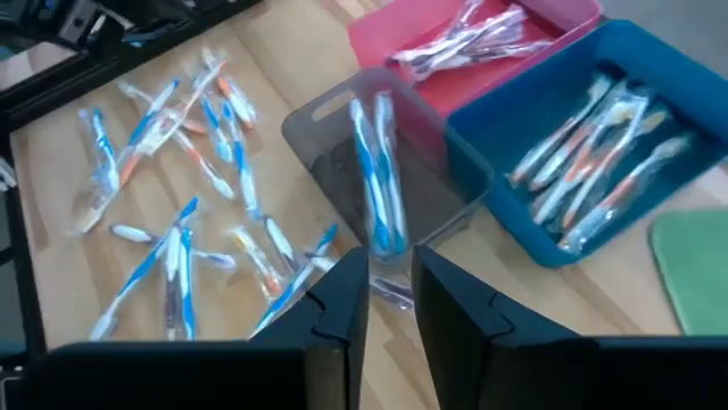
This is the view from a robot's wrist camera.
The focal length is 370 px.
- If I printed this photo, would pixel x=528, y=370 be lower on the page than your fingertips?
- Yes.
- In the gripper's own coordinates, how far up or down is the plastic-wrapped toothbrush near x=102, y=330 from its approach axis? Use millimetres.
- Down 207 millimeters.
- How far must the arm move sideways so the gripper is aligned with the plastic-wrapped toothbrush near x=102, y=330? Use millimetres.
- Left 284 millimeters.
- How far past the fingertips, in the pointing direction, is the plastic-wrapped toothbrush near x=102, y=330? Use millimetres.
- 216 millimeters.
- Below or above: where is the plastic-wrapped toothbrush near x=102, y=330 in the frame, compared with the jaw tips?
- Below.
